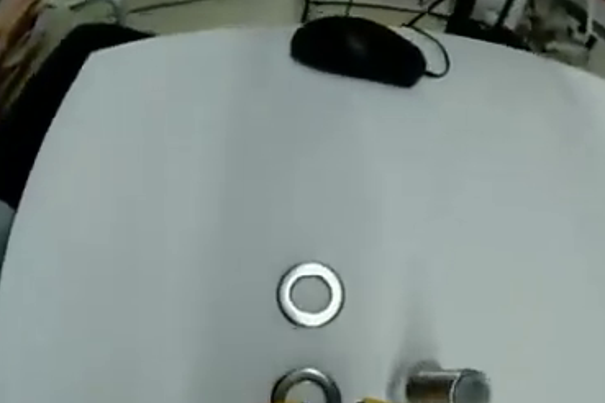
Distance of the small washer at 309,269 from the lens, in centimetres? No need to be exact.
19
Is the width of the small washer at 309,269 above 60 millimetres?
nope
